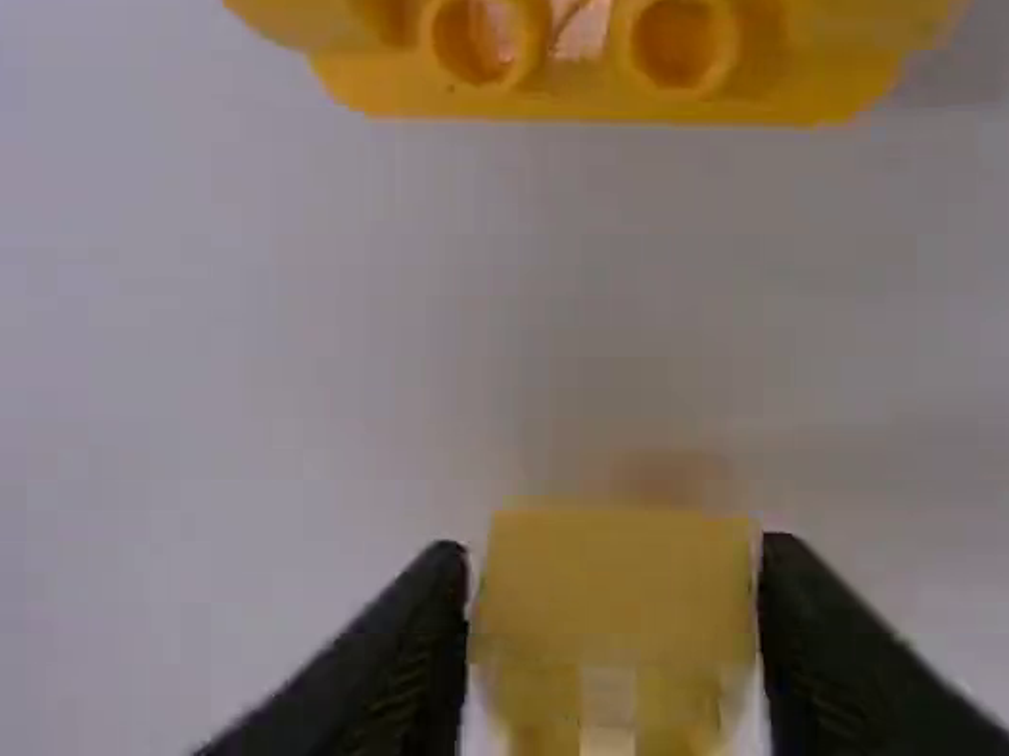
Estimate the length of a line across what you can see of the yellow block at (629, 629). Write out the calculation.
Real span ≈ 3.2 cm
Edges: (472, 629), (756, 629)
Span in the image = 756 - 472 = 284 px
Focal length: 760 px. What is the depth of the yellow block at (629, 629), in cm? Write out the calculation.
Depth = focal length · real span / span in the image = 760 · 3.2 / 284 = 8.6 cm
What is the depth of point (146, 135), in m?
0.093
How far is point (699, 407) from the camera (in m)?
0.103
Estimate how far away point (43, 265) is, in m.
0.107
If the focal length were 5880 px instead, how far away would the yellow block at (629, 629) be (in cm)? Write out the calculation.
Depth = focal length · real span / span in the image = 5880 · 3.2 / 284 = 66.3 cm
